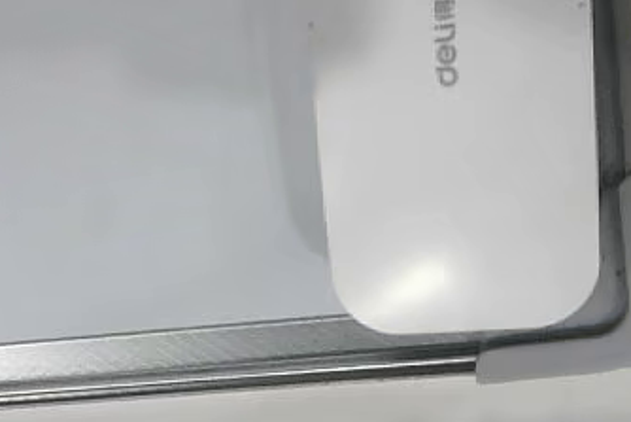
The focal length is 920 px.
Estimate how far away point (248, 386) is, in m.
0.253
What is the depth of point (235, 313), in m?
0.256
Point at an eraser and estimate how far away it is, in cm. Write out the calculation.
Position in the image: (461, 127)
Edge pixels: (315, 114), (594, 102)
Span in the image = √((594 - 315)² + (114 - 102)²) = 279 px
True span ≈ 6.1 cm
Depth = focal length · true span / span in the image = 920 · 6.1 / 279 = 20.1 cm
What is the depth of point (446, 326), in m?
0.219
